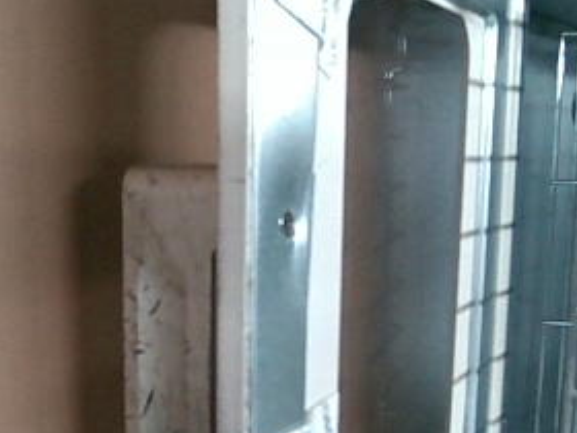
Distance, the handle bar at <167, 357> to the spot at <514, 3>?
That's roughly 0.176 m.
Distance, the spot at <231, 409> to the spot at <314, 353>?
That's roughly 0.023 m.
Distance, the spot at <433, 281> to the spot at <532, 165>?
That's roughly 0.064 m.
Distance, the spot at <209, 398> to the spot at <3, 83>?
That's roughly 0.078 m.
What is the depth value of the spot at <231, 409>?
Maybe 0.131 m.
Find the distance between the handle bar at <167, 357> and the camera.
Roughly 0.154 m.
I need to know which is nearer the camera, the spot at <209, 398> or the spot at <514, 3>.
The spot at <209, 398>, I think.
